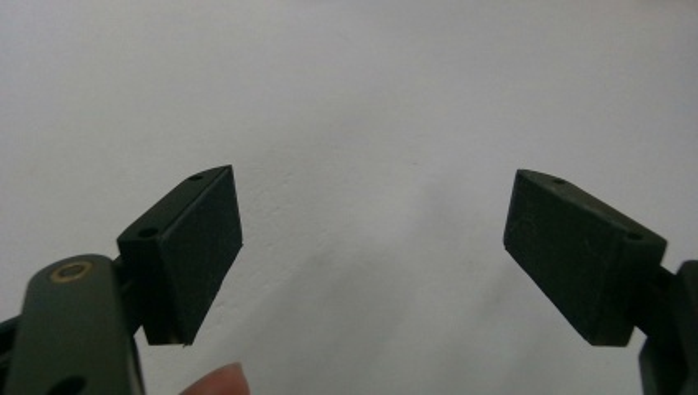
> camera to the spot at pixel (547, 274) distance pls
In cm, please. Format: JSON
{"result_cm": 8.7}
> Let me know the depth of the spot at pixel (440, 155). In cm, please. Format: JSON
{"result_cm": 15.7}
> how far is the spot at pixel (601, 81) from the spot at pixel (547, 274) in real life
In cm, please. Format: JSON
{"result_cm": 13.5}
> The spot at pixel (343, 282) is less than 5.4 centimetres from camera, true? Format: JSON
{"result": false}
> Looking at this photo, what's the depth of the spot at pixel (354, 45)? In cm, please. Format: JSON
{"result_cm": 19.1}
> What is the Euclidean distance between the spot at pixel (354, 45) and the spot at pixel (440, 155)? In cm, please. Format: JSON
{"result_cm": 8.1}
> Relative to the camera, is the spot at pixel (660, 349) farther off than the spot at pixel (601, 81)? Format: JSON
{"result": false}
